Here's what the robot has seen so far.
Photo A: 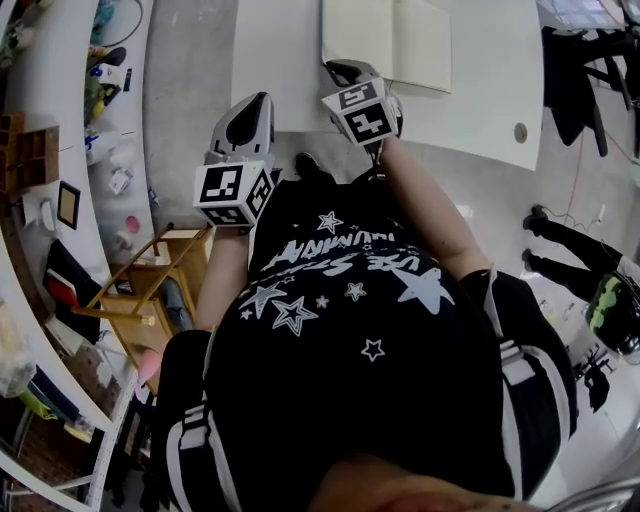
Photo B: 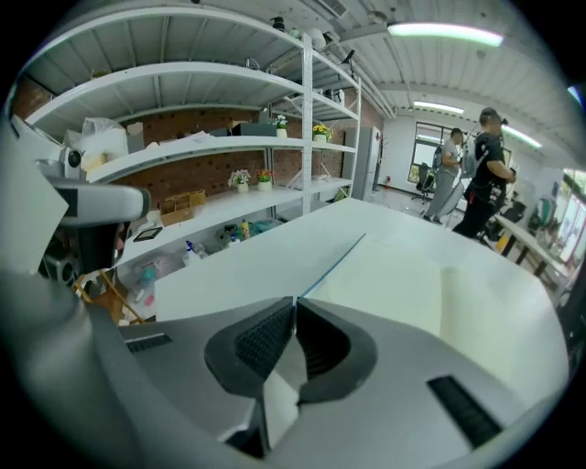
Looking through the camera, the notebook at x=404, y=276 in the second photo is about 0.17 m away.
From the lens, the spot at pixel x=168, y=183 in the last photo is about 0.91 m away.
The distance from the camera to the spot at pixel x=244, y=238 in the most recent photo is 1.19 m.
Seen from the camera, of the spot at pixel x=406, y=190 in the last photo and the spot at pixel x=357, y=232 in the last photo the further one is the spot at pixel x=406, y=190 in the last photo.
